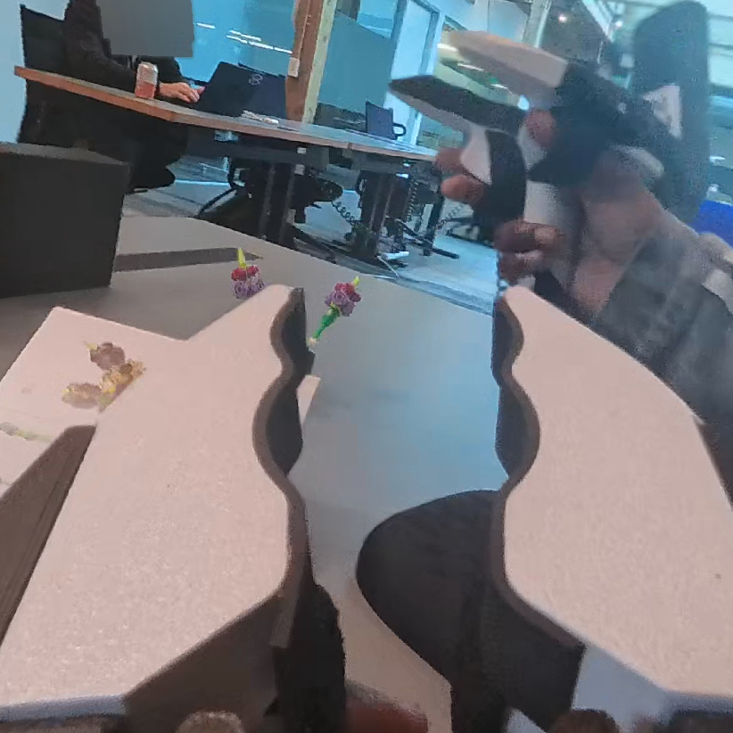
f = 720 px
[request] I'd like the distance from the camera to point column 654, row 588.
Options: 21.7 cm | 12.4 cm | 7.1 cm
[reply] 7.1 cm
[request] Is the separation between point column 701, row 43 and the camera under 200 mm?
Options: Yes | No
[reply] No
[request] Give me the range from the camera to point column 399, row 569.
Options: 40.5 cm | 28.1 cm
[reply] 28.1 cm
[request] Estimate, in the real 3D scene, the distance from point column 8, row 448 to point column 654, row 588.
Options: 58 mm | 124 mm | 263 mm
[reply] 263 mm
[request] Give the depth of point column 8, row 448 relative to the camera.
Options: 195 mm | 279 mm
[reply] 279 mm
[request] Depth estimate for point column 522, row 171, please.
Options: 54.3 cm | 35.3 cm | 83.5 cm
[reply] 35.3 cm
